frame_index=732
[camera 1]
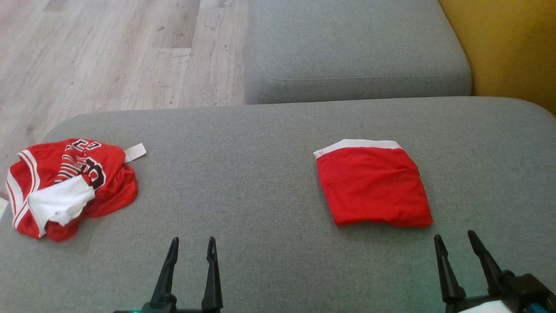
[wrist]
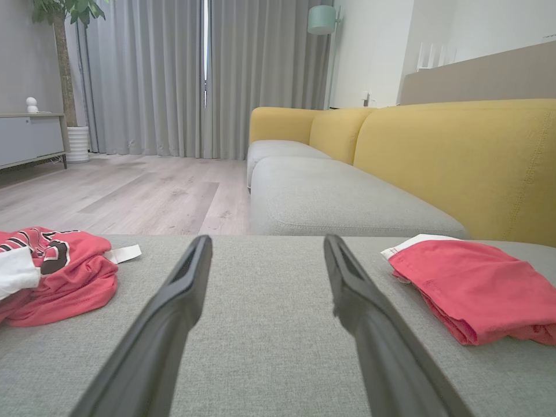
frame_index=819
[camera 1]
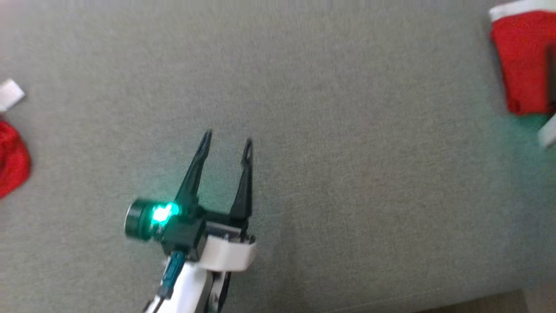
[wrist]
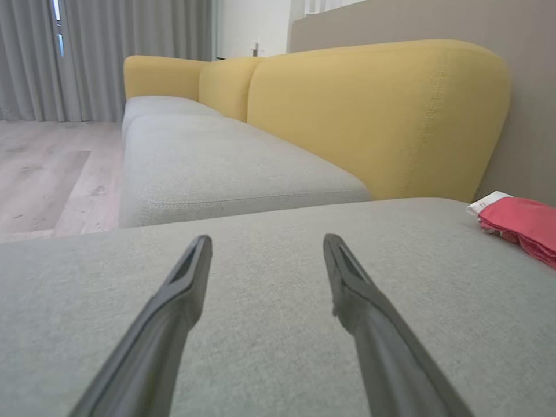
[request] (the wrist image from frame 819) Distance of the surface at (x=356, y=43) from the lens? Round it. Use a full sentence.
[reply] The distance from the camera to the surface at (x=356, y=43) comes out to 1.2m.
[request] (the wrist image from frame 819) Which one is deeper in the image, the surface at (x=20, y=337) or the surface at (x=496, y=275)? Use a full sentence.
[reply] Of the pair the surface at (x=496, y=275) and the surface at (x=20, y=337), the one farther out is the surface at (x=496, y=275).
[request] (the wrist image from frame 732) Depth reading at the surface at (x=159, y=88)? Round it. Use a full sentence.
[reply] In camera coordinates, the surface at (x=159, y=88) has a depth of 3.4m.
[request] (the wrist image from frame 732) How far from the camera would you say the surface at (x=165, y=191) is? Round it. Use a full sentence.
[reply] Measured from the camera, the surface at (x=165, y=191) is 2.1m away.
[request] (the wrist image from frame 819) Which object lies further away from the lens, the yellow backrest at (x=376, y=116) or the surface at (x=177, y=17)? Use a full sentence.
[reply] Of the yellow backrest at (x=376, y=116) and the surface at (x=177, y=17), the more distant from the viewpoint is the surface at (x=177, y=17).
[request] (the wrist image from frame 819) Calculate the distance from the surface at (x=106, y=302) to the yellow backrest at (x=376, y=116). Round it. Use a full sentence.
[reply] A straight line from the surface at (x=106, y=302) to the yellow backrest at (x=376, y=116) would be 0.7m long.
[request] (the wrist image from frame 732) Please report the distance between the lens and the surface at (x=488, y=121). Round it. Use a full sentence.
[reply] Looking through the camera, the surface at (x=488, y=121) is about 0.8m away.
